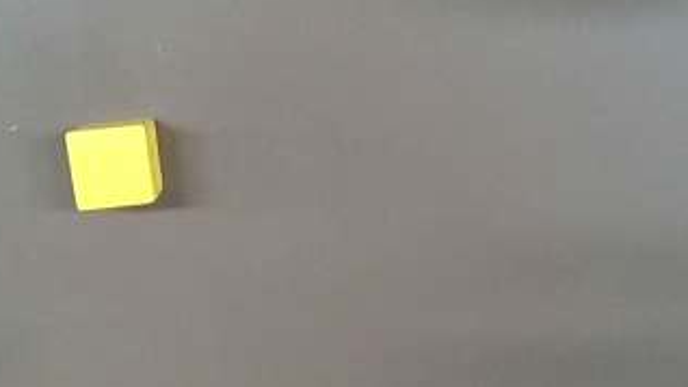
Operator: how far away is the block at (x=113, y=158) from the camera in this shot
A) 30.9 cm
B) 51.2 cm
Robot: B)
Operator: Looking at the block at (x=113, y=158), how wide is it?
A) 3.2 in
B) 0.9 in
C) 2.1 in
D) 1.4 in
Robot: C)
